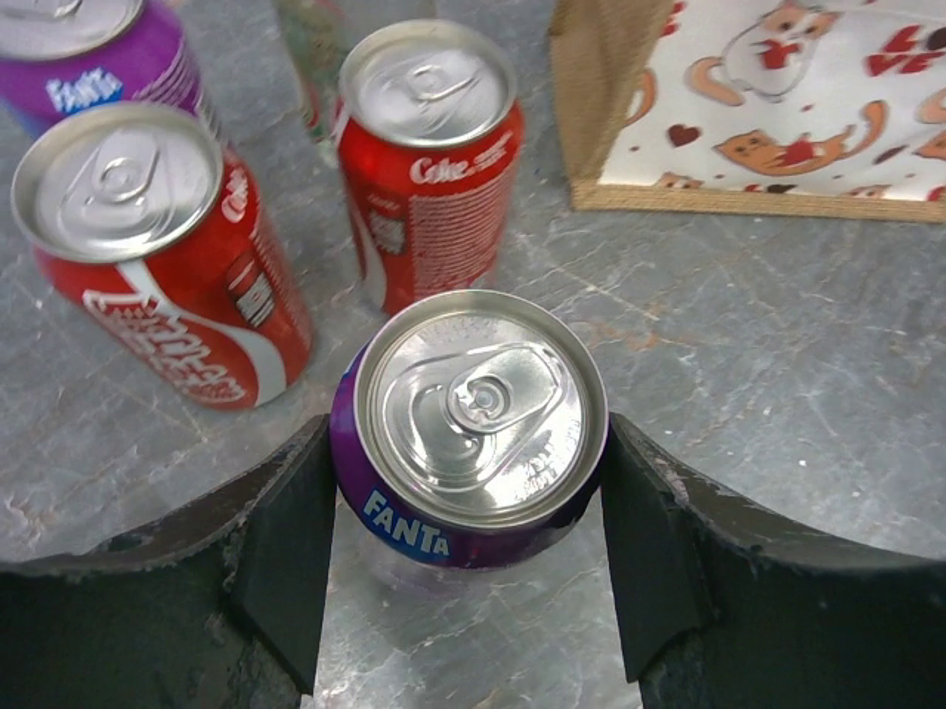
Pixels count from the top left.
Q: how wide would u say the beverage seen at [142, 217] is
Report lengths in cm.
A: Around 6.3 centimetres
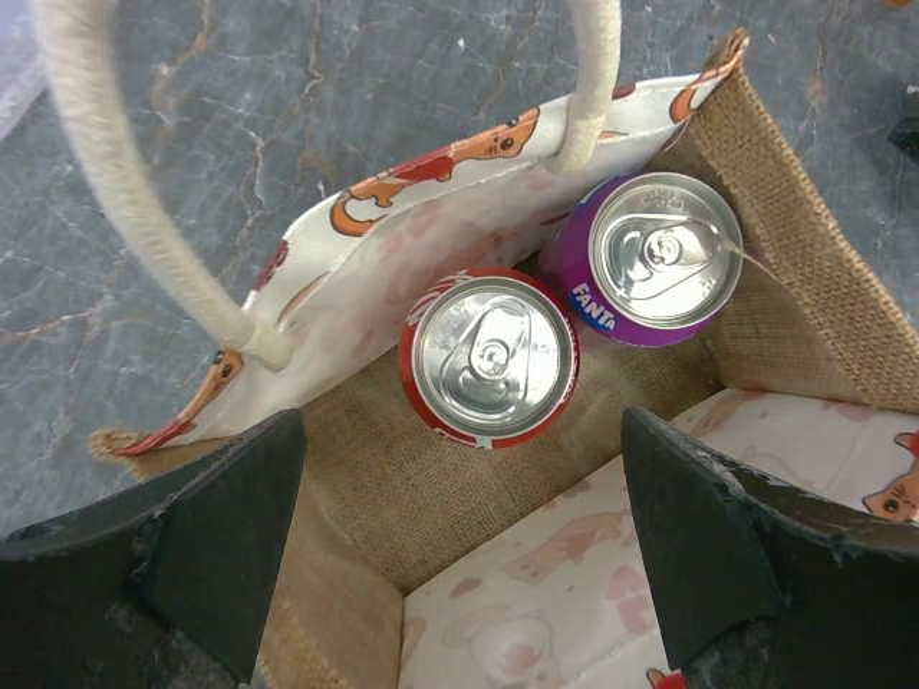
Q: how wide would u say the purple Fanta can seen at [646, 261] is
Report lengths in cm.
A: Around 6.2 centimetres
